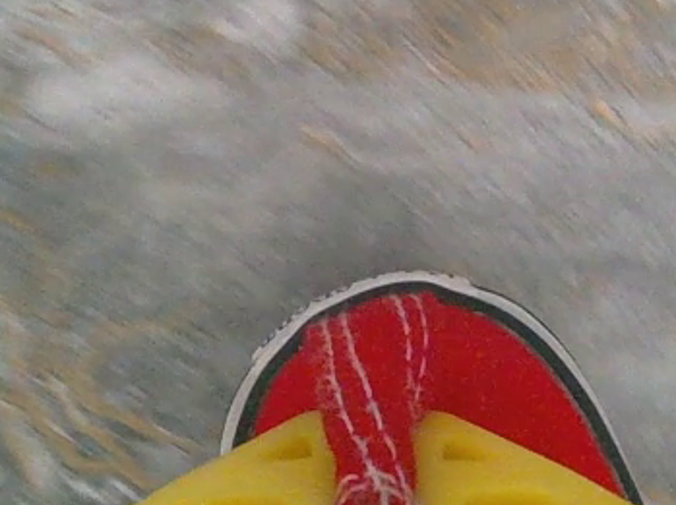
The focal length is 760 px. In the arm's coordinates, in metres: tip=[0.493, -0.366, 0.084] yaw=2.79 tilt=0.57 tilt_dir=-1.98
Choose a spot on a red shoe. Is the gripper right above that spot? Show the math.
Red shoe: pixel (450, 362)
Where the gripper would land: (357, 388)
Error right in the picture: about 0.011 m
Error up in the picture: about 0.011 m
Picture right, in the arm's axes = (cos(yaw), sin(yaw)) = (cos(2.79), sin(2.79)) = (-0.939, 0.344)
Picture up, in the arm's axes = (-sin(yaw), cos(yaw)) = (-0.344, -0.939)
Move = error right * picture right + error up * picture up = 0.011 * (-0.939, 0.344) + 0.011 * (-0.344, -0.939) = (-0.014, -0.007) m
Goal = tip + move = (0.493, -0.366) + (-0.014, -0.007) = (0.479, -0.373) m
Length of the move = sqrt((-0.014)^2 + (-0.007)^2) = 0.016 m
Lined up (within 0.02 m)? 0.016 < 0.02, so yes
